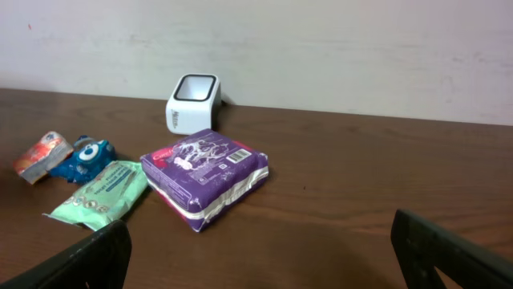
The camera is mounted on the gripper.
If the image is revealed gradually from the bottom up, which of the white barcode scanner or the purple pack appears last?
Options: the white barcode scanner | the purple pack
the white barcode scanner
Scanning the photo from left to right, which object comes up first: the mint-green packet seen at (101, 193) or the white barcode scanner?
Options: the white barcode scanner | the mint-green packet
the mint-green packet
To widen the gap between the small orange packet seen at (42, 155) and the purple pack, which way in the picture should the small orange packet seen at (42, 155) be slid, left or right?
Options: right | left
left
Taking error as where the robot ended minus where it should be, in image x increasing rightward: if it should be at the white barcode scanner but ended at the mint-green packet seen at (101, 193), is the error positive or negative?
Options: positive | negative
negative
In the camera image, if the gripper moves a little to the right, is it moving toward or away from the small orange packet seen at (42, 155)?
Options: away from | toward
away from
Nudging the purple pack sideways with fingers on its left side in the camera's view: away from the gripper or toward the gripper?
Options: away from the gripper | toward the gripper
toward the gripper
